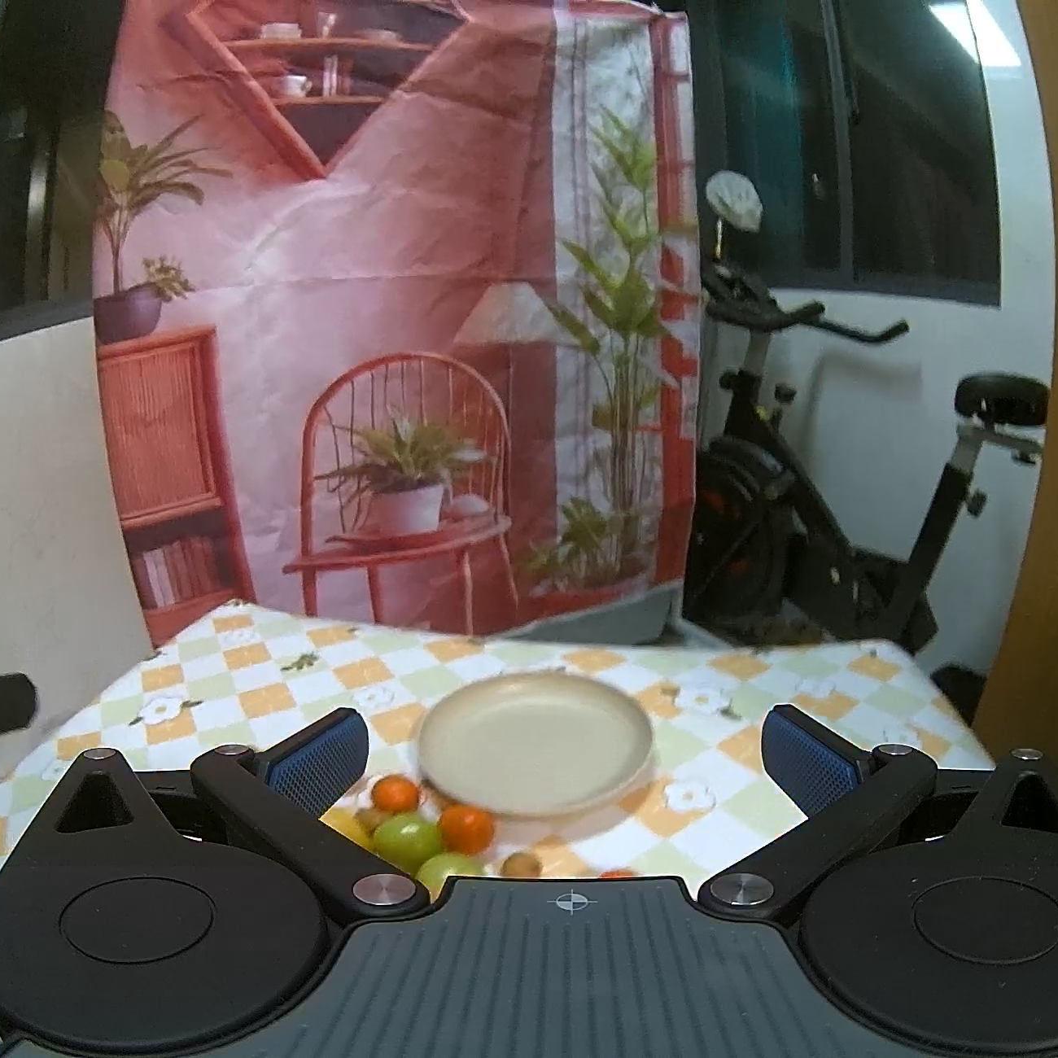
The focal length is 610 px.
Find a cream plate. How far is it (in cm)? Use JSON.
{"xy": [535, 745], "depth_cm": 51.0}
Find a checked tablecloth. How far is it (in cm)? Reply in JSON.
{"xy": [755, 684], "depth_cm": 59.9}
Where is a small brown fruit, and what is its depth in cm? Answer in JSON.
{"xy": [522, 863], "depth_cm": 36.2}
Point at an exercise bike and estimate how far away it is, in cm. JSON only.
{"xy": [820, 504], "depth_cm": 130.1}
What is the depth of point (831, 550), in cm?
116.0
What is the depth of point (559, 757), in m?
0.492
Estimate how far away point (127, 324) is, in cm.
71.9
